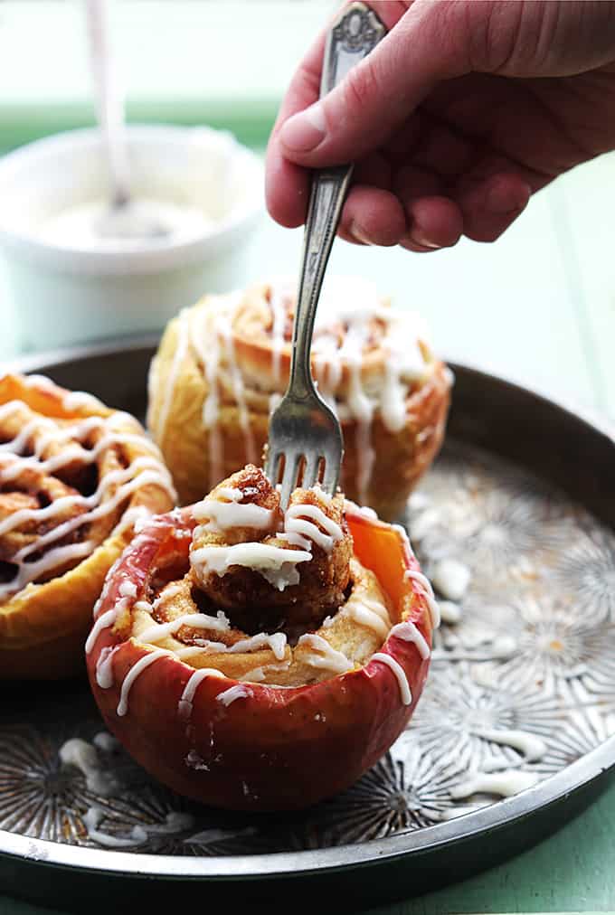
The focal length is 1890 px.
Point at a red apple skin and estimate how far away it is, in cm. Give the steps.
Position in the image: (265, 719)
Edges: (100, 711), (425, 678)
Size in pixels = sqrt((425 - 100)^2 + (711 - 678)^2) = 327 px
Real size: about 7.5 cm
Distance from the camera = focal length * real size / size in pixels = 1890 * 7.5 / 327 = 43.3 cm
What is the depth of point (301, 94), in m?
0.530
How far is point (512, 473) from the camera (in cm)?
58.8
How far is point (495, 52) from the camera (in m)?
0.473
